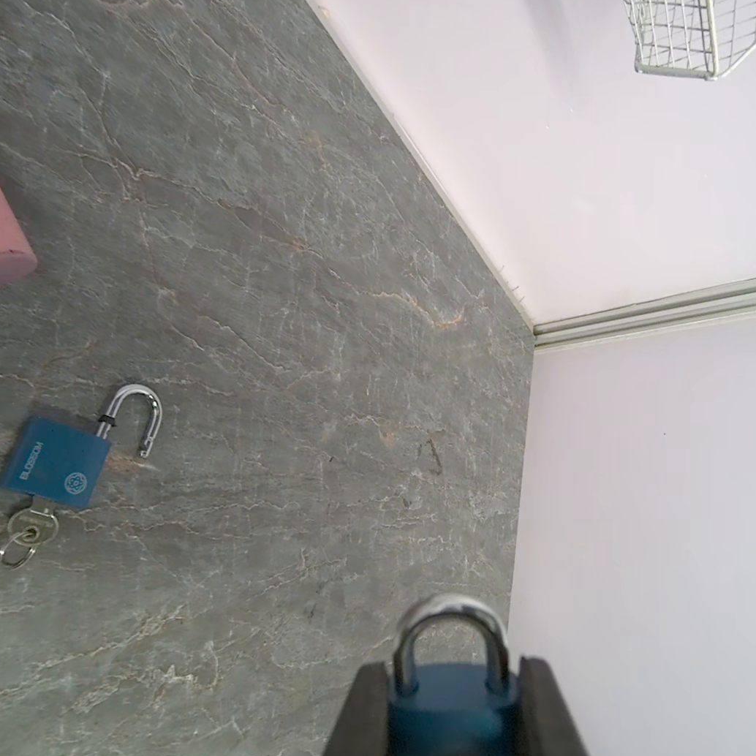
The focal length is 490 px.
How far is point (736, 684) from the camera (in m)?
0.555
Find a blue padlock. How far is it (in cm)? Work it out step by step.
Pixel: (455, 704)
Opposite edges: (389, 703), (517, 707)
Span in the image = sqrt((517 - 389)**2 + (707 - 703)**2) = 128 px
True span ~ 2.1 cm
Depth = focal length * true span / span in the image = 490 * 2.1 / 128 = 8.0 cm
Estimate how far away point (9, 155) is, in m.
0.250
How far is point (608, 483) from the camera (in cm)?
71.3
